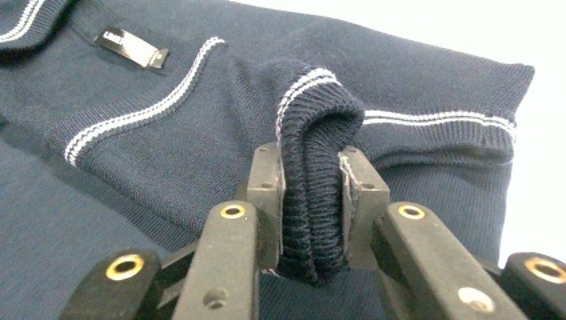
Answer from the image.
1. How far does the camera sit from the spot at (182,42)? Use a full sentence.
The depth of the spot at (182,42) is 0.200 m.
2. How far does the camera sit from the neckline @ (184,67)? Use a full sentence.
The depth of the neckline @ (184,67) is 0.186 m.
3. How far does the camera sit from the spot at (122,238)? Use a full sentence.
The depth of the spot at (122,238) is 0.135 m.
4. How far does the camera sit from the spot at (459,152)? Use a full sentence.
The depth of the spot at (459,152) is 0.136 m.
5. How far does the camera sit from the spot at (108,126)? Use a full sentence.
The depth of the spot at (108,126) is 0.149 m.
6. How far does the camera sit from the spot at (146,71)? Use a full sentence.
The depth of the spot at (146,71) is 0.194 m.
